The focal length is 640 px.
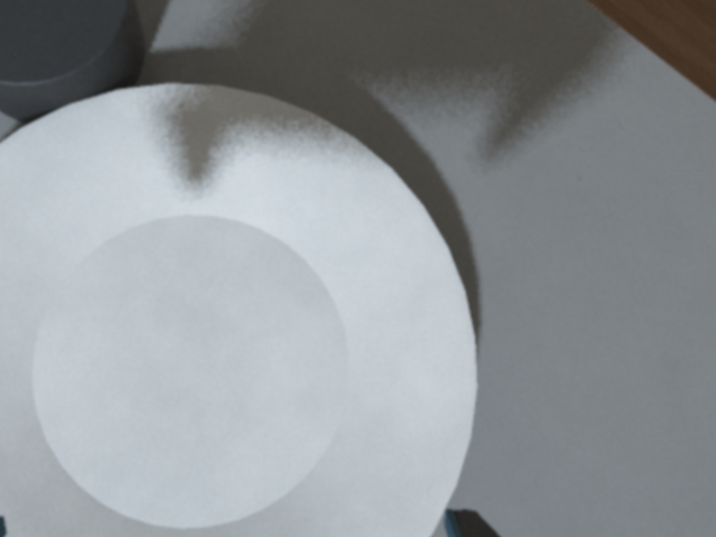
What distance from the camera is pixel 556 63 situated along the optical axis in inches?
10.32

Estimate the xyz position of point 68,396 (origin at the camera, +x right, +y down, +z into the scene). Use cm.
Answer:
(-9.7, 4.3, 20.7)

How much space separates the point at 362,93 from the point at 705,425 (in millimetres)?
185

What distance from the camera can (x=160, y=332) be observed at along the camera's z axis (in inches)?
8.48

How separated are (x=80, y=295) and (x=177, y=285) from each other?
0.107ft

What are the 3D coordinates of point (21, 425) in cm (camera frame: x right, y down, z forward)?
(-11.0, 5.1, 20.1)

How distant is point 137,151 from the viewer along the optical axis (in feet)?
0.695

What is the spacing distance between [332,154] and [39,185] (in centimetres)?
9.7

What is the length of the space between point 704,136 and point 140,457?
9.94 inches

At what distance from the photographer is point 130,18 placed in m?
0.199

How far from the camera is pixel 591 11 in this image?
26.8 centimetres

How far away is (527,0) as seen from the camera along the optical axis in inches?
10.35

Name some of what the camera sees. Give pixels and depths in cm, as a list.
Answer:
- cylinder (27, 5): 18.6 cm
- plate (176, 376): 21.5 cm

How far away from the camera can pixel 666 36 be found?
65.7 cm

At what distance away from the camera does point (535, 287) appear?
24.8cm
